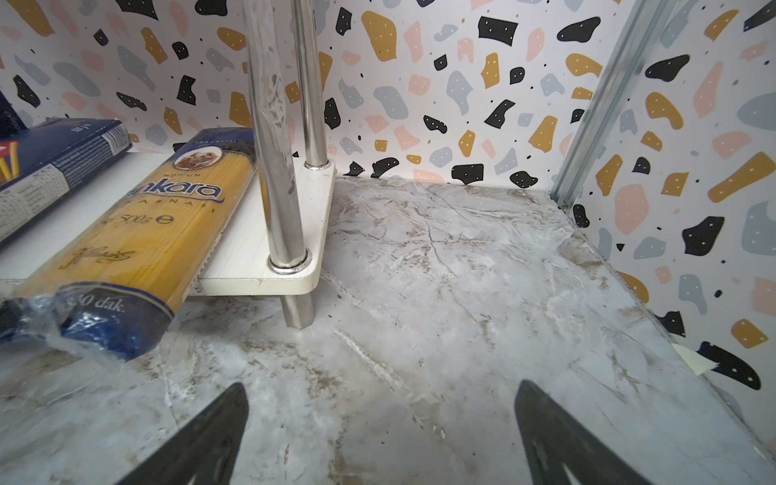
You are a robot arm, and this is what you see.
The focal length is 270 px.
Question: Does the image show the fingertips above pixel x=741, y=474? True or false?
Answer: true

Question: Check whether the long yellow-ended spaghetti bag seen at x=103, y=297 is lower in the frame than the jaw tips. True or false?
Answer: false

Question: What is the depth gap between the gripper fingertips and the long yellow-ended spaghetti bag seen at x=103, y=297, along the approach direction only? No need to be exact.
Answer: ~4 cm

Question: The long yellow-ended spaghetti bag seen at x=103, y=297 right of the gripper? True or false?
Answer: false

